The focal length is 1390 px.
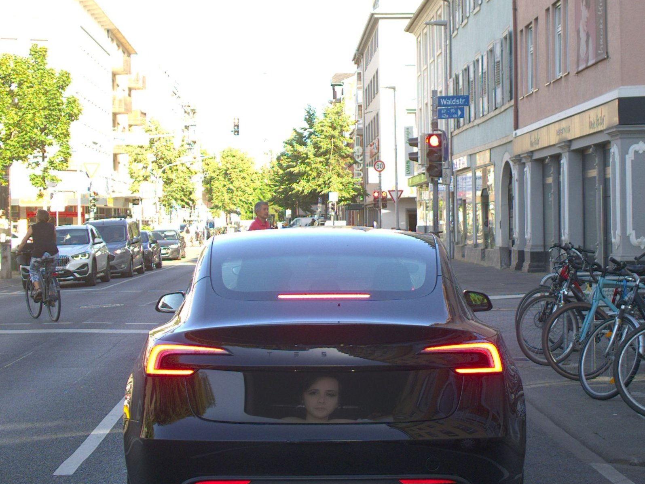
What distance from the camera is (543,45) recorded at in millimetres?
38028

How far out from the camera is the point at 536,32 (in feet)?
126

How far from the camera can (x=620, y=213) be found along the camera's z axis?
98.7 ft

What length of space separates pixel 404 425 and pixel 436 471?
238 millimetres

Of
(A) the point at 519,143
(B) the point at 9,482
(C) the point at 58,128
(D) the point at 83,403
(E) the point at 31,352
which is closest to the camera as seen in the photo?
(B) the point at 9,482

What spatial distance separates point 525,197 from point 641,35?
12.4m

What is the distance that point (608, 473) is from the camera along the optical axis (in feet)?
27.0

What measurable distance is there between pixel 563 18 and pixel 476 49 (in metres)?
16.7

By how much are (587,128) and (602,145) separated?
0.87 meters

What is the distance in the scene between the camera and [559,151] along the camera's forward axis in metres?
34.9

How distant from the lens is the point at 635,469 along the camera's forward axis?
27.6 ft

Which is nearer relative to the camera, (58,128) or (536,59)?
(536,59)

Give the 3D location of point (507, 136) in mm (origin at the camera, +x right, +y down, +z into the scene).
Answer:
(5868, -3333, 43925)

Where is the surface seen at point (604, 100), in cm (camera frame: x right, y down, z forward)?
(602, -299, 2957)

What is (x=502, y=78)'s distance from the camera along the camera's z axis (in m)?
44.9

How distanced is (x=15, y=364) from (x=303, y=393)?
965cm

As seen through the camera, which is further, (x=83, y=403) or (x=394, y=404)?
(x=83, y=403)

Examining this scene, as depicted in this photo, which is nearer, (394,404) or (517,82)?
(394,404)

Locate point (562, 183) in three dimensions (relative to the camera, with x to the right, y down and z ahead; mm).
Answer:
(6452, -1566, 37238)

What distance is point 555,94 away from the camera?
35.7 m

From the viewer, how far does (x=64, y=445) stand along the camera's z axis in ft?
30.8

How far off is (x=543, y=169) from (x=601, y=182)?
5.10 meters

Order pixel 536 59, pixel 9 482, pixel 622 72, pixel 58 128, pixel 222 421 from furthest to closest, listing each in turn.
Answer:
pixel 58 128
pixel 536 59
pixel 622 72
pixel 9 482
pixel 222 421
